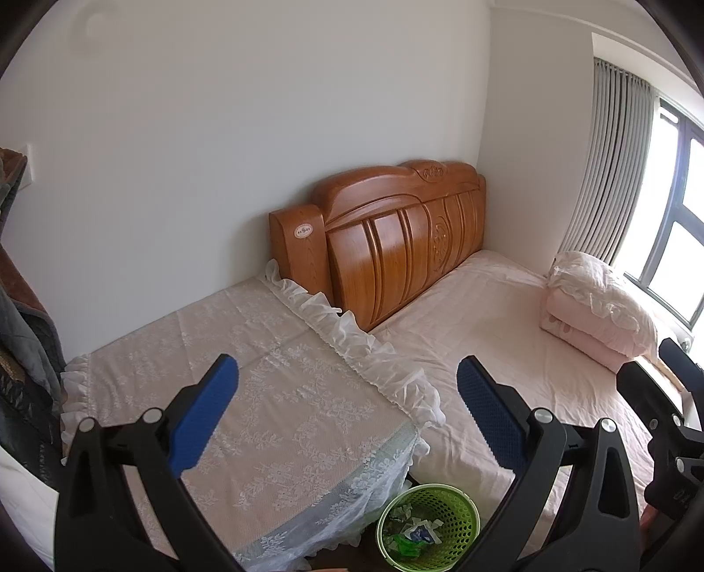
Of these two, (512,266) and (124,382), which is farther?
(512,266)

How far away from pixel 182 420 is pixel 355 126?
92.8 centimetres

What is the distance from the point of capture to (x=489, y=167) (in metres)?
1.508

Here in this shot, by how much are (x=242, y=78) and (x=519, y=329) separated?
141.6 cm

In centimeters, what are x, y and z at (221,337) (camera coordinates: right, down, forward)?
(-29.1, 11.6, 57.1)

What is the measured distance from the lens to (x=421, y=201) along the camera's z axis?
1.063 metres

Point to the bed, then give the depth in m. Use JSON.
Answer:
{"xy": [497, 348], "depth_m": 0.990}

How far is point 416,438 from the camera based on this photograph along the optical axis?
1.431ft

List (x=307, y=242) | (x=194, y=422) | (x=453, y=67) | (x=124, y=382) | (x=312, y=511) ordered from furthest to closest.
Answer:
(x=453, y=67)
(x=307, y=242)
(x=124, y=382)
(x=312, y=511)
(x=194, y=422)

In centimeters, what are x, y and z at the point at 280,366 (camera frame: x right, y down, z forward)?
(-13.6, 16.0, 51.7)

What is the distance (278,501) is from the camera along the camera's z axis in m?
0.296

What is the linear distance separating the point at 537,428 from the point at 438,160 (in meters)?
1.396

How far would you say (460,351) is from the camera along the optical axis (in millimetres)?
971

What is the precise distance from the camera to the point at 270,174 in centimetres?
68.0

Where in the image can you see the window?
[678,247]

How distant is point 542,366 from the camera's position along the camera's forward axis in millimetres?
894

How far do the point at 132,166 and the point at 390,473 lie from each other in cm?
82.1

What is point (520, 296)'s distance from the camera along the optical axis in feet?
4.204

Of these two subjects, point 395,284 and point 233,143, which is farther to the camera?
point 395,284
